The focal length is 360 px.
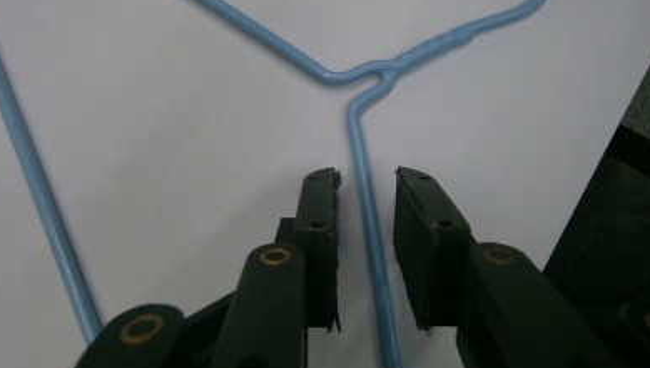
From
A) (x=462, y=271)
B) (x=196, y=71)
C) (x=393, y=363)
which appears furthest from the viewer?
(x=196, y=71)

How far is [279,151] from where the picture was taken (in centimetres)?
12.0

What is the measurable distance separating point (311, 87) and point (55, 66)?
0.299 ft

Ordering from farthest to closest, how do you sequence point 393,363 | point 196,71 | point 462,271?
point 196,71
point 393,363
point 462,271

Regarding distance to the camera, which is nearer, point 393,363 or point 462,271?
point 462,271

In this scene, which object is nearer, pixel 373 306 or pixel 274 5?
pixel 373 306

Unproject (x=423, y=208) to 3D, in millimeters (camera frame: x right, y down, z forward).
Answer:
(21, 5, 78)

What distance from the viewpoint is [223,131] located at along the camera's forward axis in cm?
12.2

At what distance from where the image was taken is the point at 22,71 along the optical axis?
12.8 centimetres

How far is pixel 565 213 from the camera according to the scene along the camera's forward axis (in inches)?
4.52

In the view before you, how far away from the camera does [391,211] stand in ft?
0.382

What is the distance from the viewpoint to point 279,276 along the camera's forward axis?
63 millimetres

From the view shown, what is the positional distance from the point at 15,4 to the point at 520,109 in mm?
187

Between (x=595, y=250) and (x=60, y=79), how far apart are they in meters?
0.271

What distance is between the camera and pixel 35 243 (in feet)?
0.370

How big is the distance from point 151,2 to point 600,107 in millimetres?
166

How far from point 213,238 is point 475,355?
79mm

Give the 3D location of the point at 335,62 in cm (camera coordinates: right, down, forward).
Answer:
(0.4, -4.3, 12.7)

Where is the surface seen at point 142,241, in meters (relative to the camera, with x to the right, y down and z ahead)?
(-0.056, 0.018, 0.113)

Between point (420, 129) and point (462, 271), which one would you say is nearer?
point (462, 271)

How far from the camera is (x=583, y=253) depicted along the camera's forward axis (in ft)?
0.676

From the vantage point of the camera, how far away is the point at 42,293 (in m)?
0.109

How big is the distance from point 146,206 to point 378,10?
10.6cm
